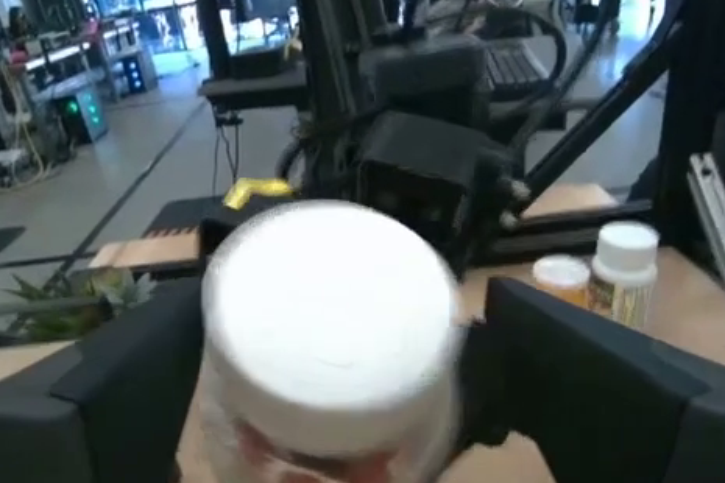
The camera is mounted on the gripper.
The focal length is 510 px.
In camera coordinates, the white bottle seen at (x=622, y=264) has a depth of 42.1 centimeters.
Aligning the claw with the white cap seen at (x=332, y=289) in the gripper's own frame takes 0.4 centimeters to the left and 0.6 centimeters up.
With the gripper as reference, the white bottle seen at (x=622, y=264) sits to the right.
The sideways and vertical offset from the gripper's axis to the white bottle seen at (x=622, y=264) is 25.7 centimeters to the right and 12.8 centimeters down.
